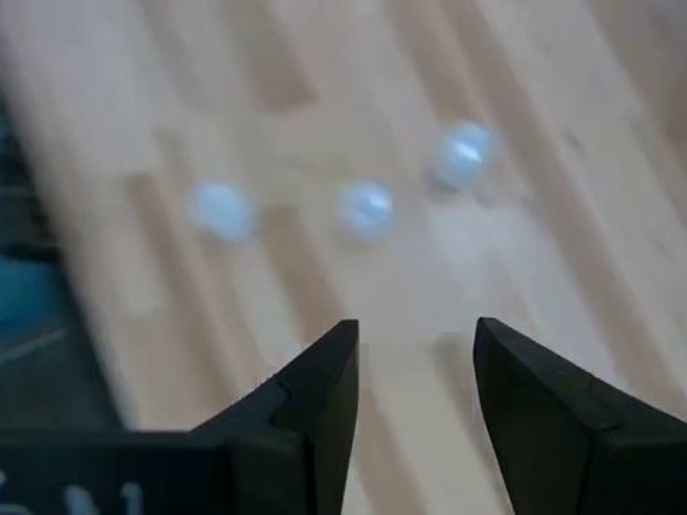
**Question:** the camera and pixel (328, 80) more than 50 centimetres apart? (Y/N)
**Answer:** N

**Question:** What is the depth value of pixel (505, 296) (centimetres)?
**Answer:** 37.6 centimetres

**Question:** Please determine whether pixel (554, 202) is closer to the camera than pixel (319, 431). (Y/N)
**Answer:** N

